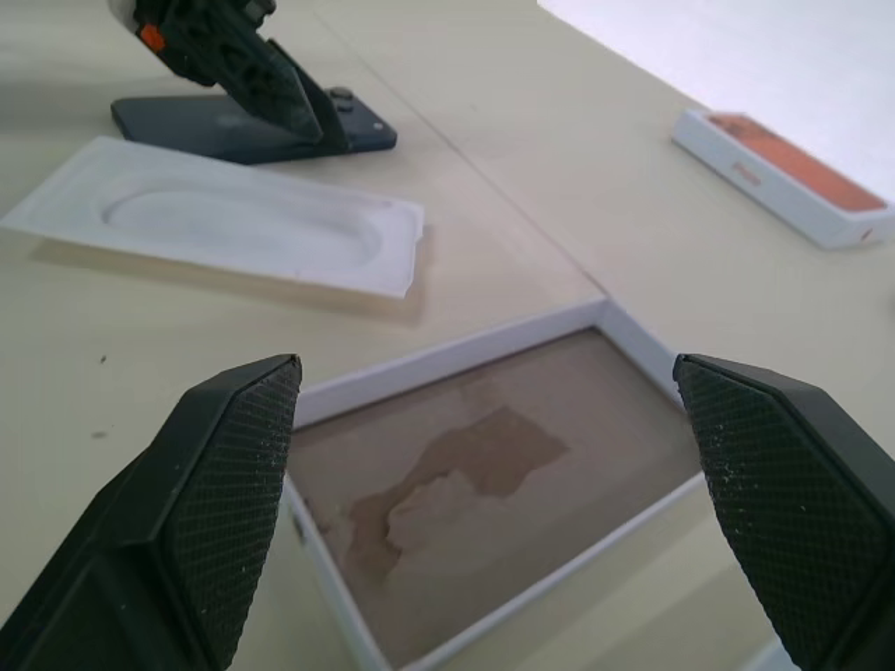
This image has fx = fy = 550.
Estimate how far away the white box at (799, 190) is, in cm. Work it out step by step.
Physical span ≈ 19.5 cm
Edge pixels: (680, 119), (881, 239)
Span in pixels = sqrt((881 - 680)^2 + (239 - 119)^2) = 234 px
Distance = focal length * physical span / span in pixels = 550 * 19.5 / 234 = 45.8 cm
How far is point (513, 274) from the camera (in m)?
0.311
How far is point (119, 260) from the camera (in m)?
0.247
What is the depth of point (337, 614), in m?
0.159
